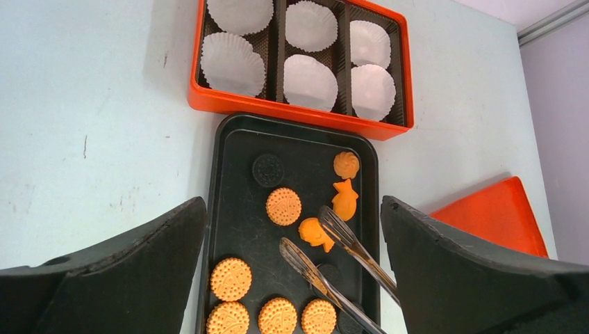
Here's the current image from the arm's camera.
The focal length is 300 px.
To withdraw sideways from the orange cookie at (232, 271), should the gripper move to the left or to the right? -> right
In this view, is the black tray at (242, 236) located to the left of the fingertips? (Y/N) -> Y
Does the dark cookie at (267, 168) show up to the right of the hand in the frame? (Y/N) -> N
To narrow the gripper's gap from the orange box at (209, 100), is a move to the left or to the right needed? -> left
If the robot picked up the orange box at (209, 100) and carried it over to the dark cookie at (267, 168), would it move up or down in the image? -> down
